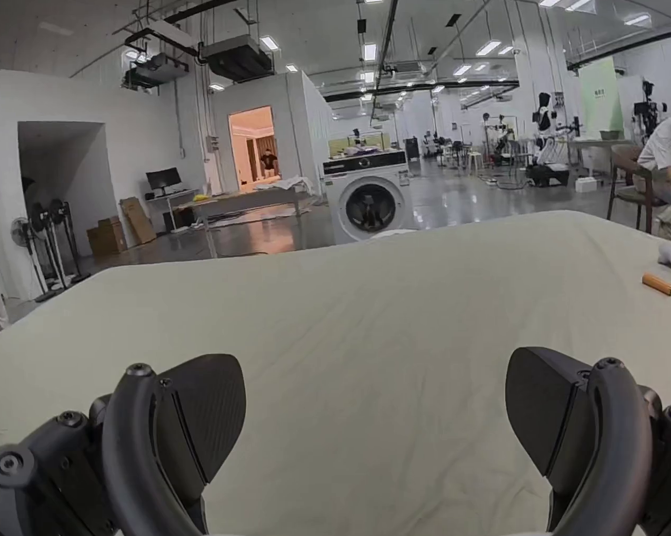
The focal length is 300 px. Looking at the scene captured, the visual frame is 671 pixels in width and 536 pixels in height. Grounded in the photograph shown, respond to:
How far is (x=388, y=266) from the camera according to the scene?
729 millimetres

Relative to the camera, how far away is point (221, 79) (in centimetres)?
615.7

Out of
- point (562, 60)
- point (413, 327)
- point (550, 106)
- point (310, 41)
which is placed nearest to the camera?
point (413, 327)

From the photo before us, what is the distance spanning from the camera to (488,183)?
16.101ft

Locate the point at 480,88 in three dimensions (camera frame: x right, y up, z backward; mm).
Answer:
(3937, 4908, -6532)

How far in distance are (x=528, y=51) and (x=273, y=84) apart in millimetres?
6040

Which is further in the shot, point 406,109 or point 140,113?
point 406,109

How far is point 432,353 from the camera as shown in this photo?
0.398 metres

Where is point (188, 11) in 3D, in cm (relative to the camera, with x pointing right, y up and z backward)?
(-256.5, 382.4, -317.9)

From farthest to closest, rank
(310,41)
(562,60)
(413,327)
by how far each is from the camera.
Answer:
1. (310,41)
2. (562,60)
3. (413,327)

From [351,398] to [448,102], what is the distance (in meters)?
8.427

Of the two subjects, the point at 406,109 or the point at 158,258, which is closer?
the point at 158,258

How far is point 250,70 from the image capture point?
5.410 meters

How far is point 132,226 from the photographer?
4767 millimetres

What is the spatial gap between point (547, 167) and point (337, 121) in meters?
5.817

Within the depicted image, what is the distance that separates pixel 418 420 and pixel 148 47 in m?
7.215

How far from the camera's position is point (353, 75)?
769.3 centimetres

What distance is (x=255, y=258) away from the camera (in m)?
1.011

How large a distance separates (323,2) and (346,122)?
3.441 meters

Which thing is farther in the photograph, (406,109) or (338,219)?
(406,109)

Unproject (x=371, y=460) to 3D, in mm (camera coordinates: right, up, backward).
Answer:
(29, -198, -268)

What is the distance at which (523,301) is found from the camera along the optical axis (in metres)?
0.447

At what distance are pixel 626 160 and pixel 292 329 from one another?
209.3 cm
